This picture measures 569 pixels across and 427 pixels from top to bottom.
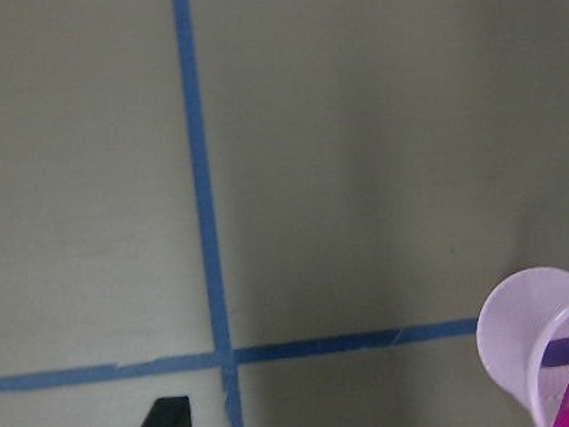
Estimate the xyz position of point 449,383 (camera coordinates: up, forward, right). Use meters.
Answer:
(-0.104, 0.407, 0.101)

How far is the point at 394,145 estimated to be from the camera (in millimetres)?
400

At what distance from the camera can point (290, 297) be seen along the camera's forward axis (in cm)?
40.5

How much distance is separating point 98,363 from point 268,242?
0.122m

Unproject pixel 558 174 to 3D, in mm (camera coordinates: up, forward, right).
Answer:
(24, 400, 170)

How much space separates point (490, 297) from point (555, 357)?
0.186 feet

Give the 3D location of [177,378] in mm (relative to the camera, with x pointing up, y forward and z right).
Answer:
(-97, 407, -63)

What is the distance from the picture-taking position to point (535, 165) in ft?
1.312

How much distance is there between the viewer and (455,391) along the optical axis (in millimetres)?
407

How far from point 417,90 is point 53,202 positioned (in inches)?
8.93

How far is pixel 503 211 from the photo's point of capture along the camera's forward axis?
1.317ft

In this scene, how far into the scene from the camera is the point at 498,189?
0.401 m

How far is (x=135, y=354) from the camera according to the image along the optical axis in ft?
1.335

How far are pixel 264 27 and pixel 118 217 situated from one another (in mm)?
142

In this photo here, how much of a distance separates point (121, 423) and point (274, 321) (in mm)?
107

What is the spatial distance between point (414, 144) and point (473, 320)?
0.114m

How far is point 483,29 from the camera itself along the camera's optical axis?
39.6cm

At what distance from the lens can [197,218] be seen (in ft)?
1.322
